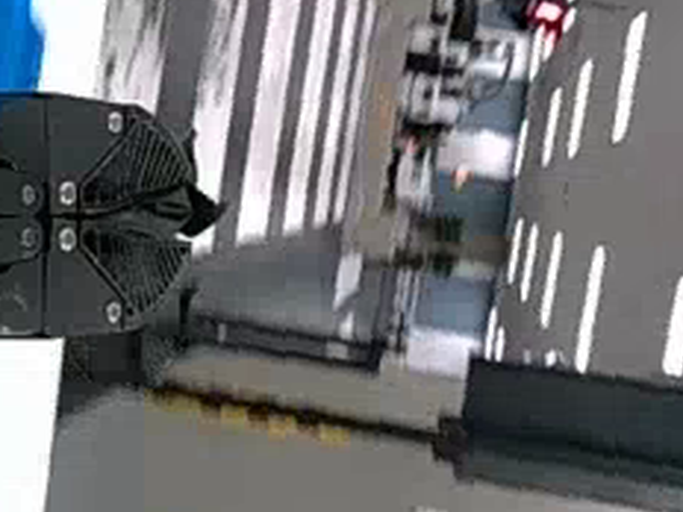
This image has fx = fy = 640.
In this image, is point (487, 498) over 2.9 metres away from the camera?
No
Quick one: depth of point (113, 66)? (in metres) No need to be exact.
1.9
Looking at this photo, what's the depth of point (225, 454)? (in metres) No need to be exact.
2.4
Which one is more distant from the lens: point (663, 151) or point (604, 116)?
point (604, 116)
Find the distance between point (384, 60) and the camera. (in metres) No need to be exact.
6.4
